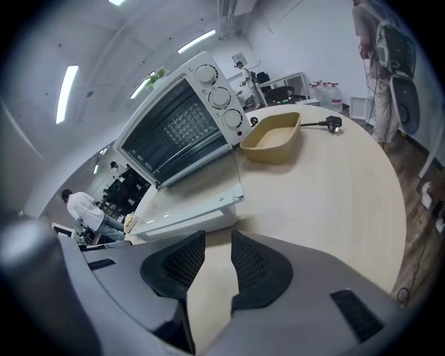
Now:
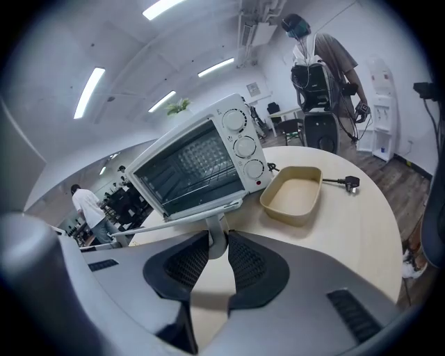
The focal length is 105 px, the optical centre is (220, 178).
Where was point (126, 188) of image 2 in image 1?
[122, 179]
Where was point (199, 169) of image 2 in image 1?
[186, 138]
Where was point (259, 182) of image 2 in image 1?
[239, 133]
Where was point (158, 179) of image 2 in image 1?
[147, 151]
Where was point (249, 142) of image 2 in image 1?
[223, 92]
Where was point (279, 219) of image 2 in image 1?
[260, 160]
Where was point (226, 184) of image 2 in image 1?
[210, 143]
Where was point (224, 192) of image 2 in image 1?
[209, 150]
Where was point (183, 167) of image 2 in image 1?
[170, 138]
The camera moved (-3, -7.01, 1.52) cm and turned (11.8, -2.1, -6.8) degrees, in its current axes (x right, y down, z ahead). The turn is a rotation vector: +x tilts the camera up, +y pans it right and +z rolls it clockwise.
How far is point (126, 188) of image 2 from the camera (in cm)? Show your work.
In image 1: (122, 179)
Lens distortion: too large to triangulate
Depth by eye ≈ 197.6 cm
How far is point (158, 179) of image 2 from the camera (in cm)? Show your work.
In image 1: (147, 151)
Lens distortion: too large to triangulate
Depth by eye ≈ 40.4 cm
